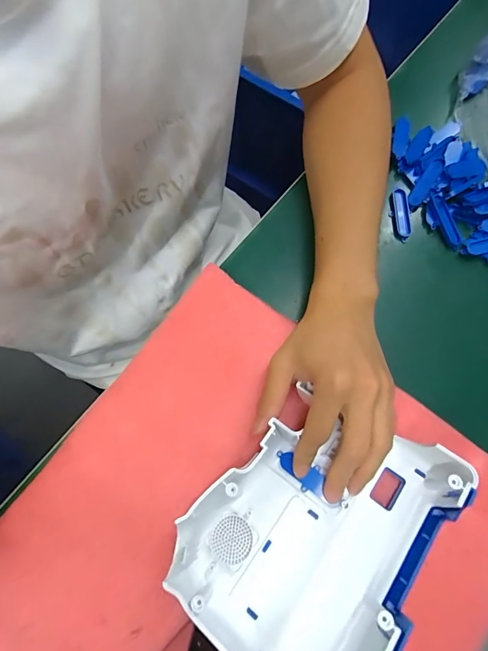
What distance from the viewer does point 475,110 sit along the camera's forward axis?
391 millimetres

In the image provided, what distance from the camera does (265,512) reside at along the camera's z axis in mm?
265

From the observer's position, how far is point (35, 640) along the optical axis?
9.99 inches

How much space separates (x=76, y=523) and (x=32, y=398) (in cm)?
79.3

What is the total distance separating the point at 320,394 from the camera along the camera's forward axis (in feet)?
0.803

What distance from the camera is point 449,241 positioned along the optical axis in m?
0.343

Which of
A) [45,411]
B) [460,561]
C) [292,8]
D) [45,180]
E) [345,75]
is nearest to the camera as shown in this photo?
[45,180]

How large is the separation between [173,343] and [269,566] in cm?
18.3

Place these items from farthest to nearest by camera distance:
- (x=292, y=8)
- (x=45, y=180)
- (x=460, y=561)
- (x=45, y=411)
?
(x=45, y=411), (x=460, y=561), (x=292, y=8), (x=45, y=180)

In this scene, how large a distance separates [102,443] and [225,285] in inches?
6.71

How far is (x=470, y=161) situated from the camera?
0.356 metres

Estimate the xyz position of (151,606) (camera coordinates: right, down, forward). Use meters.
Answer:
(-0.068, 0.209, 0.262)

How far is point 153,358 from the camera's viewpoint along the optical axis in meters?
0.305

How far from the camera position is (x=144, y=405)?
0.992 feet

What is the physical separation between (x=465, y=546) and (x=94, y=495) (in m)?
0.294

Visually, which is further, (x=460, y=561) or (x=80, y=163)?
(x=460, y=561)

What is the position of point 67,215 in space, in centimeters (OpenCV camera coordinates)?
(-12.0, -7.5, 24.2)

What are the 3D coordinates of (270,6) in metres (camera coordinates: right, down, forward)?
(0.017, -0.211, 0.233)

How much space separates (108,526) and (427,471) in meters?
0.252

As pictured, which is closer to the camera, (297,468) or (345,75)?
(297,468)

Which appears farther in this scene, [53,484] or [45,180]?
[53,484]

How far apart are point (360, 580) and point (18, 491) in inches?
10.68

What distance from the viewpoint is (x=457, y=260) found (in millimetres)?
344
